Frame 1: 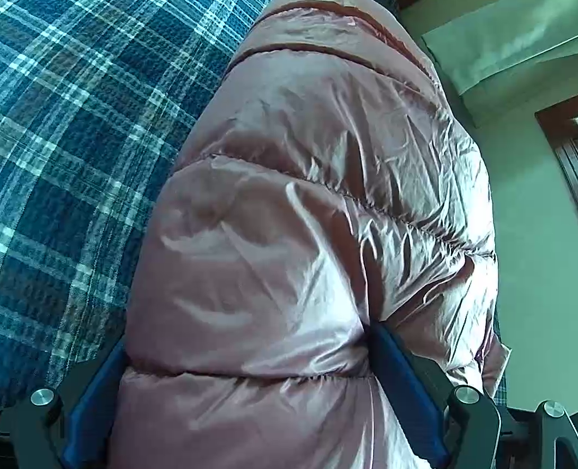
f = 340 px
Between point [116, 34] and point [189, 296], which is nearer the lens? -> point [189, 296]
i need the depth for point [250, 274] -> 0.084 meters
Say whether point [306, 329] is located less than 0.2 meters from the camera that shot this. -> yes
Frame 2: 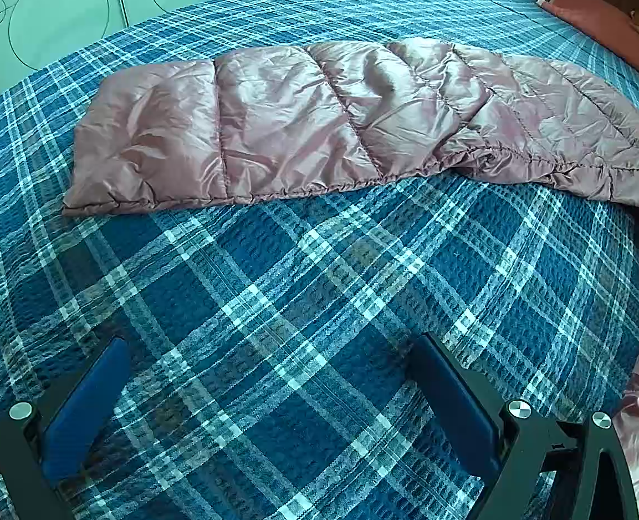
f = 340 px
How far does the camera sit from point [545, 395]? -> 0.123 meters
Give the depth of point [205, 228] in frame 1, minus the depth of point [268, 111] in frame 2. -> -0.092 meters
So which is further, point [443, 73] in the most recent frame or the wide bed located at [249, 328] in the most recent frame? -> point [443, 73] in the most recent frame
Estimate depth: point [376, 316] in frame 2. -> 0.144 meters
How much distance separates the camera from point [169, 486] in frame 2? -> 0.098 meters
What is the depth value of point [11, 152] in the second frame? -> 0.190 meters
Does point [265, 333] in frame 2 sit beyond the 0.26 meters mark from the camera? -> no
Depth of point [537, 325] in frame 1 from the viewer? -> 0.590 meters
